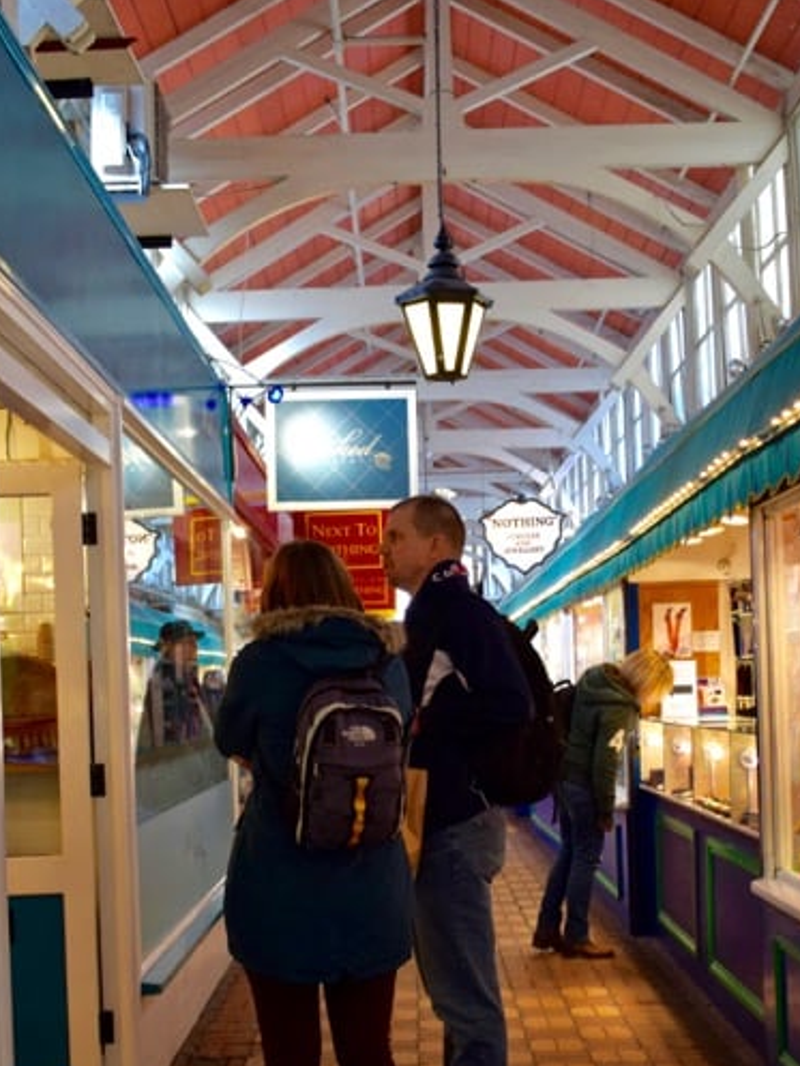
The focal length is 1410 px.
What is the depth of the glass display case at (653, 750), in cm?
758.8
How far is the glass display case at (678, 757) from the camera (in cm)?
693.6
